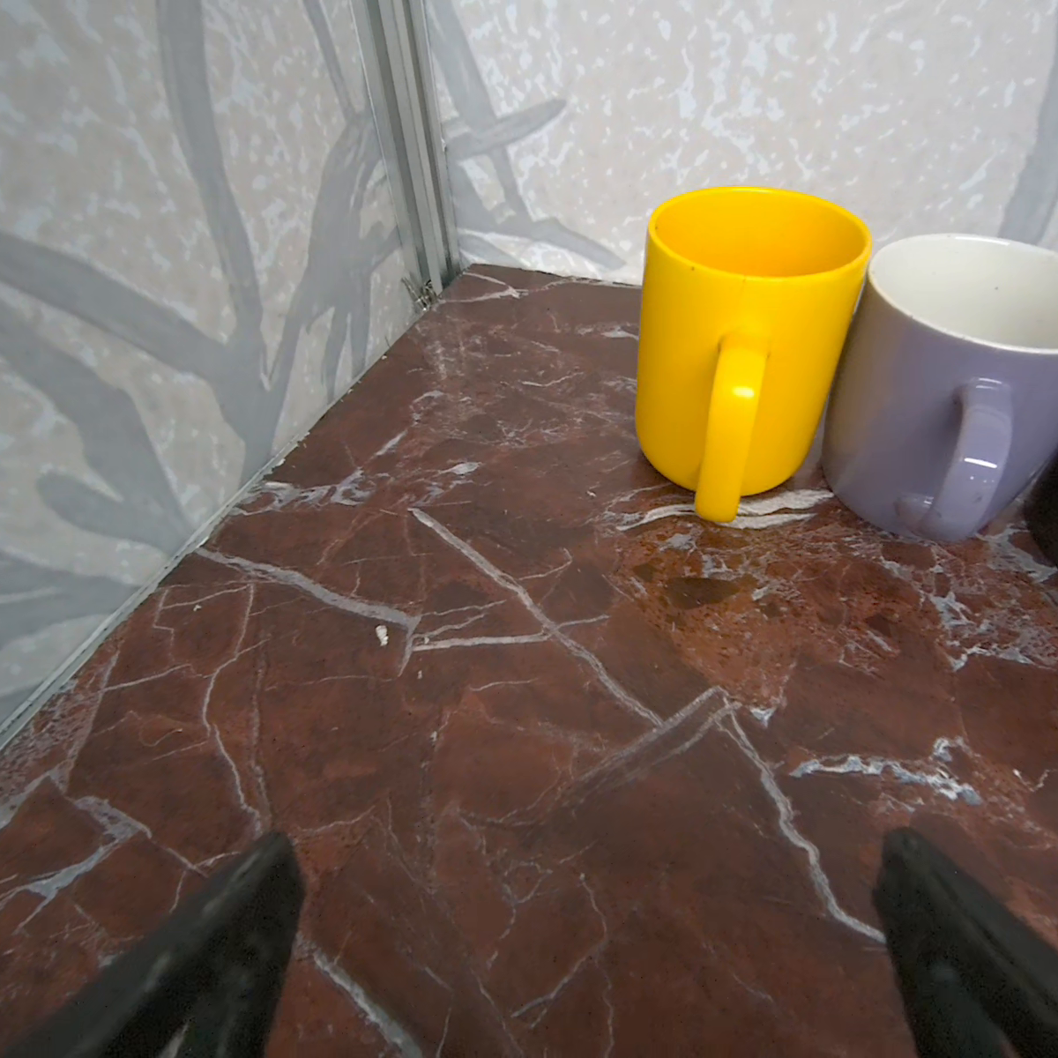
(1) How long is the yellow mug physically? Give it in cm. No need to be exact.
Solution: 13
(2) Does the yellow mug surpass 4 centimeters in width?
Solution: yes
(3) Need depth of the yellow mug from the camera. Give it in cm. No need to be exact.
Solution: 20
